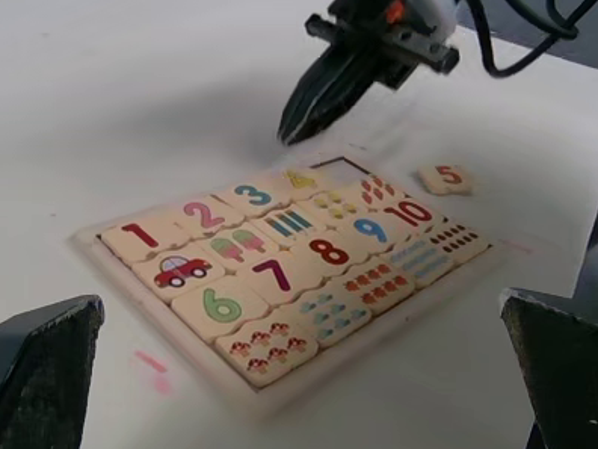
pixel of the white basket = not visible
